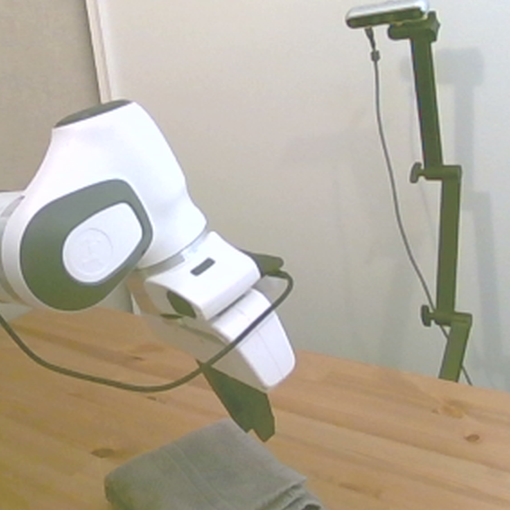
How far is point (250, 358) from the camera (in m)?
0.55
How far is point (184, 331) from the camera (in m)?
0.65
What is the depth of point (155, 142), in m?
0.56
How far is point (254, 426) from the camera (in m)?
0.66
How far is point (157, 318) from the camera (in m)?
0.69
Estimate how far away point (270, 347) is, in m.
0.56
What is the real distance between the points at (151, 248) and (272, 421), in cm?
22.4
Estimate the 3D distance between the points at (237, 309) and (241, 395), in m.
0.12
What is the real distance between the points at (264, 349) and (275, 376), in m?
0.03
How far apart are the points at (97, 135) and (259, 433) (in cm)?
32.3
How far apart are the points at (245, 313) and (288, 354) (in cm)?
5.0
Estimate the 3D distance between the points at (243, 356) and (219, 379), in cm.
12.4
